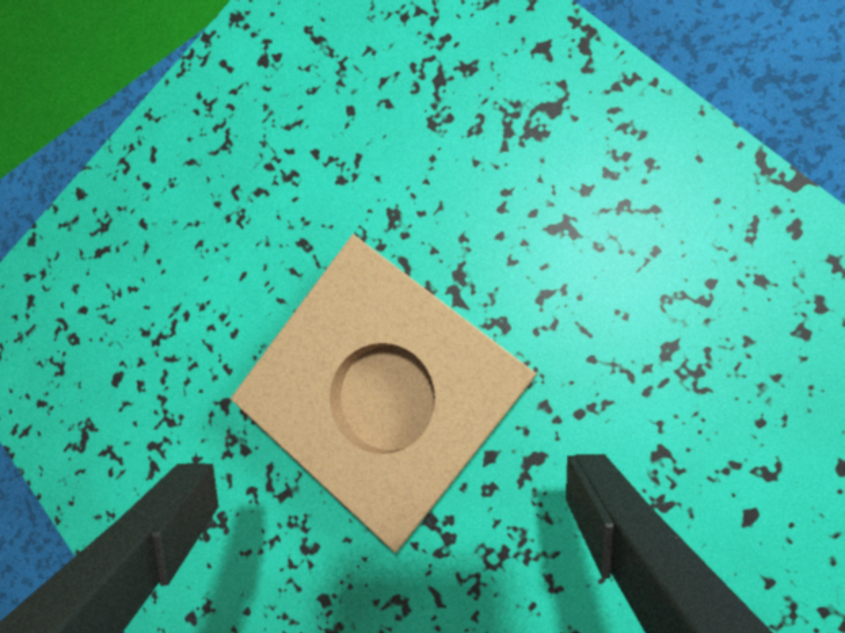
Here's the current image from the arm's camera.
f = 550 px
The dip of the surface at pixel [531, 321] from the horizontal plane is 0°.
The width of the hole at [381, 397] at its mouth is 3.6 centimetres.
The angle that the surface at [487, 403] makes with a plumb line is 90°.
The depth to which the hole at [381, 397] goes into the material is 1.1 centimetres.
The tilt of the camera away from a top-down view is 14°.
